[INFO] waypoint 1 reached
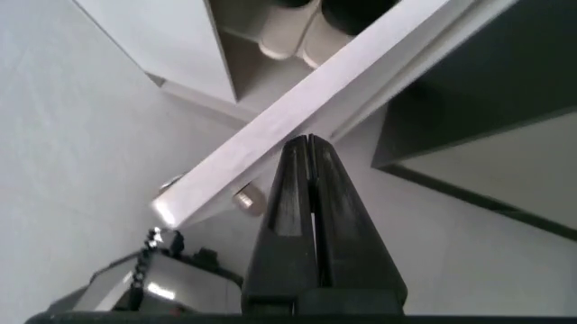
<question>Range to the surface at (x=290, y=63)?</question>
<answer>Depth: 86 cm.</answer>
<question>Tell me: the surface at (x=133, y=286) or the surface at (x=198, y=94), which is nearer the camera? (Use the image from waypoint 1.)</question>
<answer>Closer: the surface at (x=133, y=286)</answer>
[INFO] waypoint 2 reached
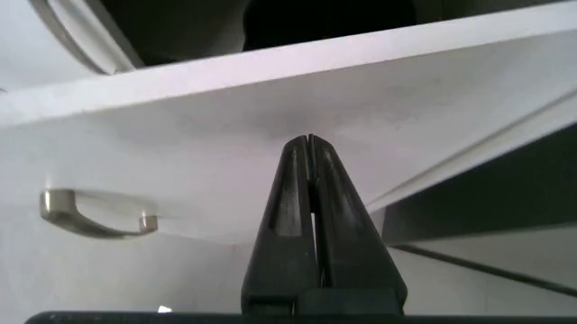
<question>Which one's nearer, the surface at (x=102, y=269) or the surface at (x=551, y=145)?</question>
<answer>The nearer one is the surface at (x=551, y=145).</answer>
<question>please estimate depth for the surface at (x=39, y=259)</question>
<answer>Approximately 94 cm.</answer>
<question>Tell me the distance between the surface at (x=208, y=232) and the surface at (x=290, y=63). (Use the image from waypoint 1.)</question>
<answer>Close to 61 cm.</answer>
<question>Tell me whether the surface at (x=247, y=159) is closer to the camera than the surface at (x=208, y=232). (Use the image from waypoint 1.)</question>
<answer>yes</answer>
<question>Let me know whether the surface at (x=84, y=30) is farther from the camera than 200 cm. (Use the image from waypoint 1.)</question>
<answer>no</answer>
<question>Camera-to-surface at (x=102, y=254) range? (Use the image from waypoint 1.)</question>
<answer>I'd estimate 97 cm.</answer>
